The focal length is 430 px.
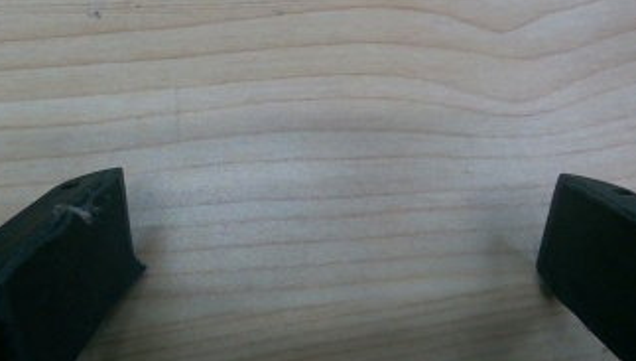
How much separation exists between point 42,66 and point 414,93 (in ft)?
0.344

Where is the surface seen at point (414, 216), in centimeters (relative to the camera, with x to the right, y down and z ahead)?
(2.3, 0.8, 10.4)

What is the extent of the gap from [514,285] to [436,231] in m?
0.020

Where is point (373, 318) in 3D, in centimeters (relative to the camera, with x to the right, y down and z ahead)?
(1.2, 3.0, 9.4)

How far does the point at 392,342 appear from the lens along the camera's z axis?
9.2 cm

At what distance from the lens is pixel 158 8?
12.7cm

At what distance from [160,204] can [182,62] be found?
0.141 ft

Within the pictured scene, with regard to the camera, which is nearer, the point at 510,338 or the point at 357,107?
the point at 510,338

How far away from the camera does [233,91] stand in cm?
11.6

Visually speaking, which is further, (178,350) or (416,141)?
(416,141)

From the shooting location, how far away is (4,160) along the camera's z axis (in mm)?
104

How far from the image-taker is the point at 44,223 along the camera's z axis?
0.062 metres

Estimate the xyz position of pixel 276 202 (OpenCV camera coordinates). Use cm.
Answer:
(-1.0, 0.5, 10.3)

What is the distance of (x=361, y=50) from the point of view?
12.4cm

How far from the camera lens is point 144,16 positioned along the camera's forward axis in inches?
4.93

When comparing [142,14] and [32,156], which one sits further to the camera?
[142,14]

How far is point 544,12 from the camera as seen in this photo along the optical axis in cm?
13.3

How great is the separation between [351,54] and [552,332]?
0.278 feet

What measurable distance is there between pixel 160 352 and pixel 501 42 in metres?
0.122

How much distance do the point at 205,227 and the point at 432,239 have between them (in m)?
0.053

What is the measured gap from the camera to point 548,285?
0.317ft
